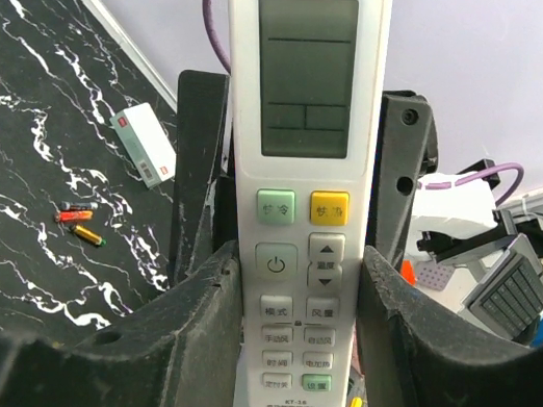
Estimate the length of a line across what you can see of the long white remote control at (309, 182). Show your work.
Actual size ≈ 3.5 cm
Opposite edges: (237, 178), (371, 186)
Size in the image = √((371 − 237)² + (186 − 178)²) = 134 px
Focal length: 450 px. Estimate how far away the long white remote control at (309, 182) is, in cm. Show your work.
Distance = focal length × actual size ÷ size in the image = 450 × 3.5 ÷ 134 = 11.8 cm
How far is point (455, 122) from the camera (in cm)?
77.8
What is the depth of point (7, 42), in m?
0.53
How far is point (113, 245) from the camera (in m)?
0.57
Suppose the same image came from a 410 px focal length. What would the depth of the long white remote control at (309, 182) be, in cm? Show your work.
Distance = focal length × actual size ÷ size in the image = 410 × 3.5 ÷ 134 = 10.7 cm
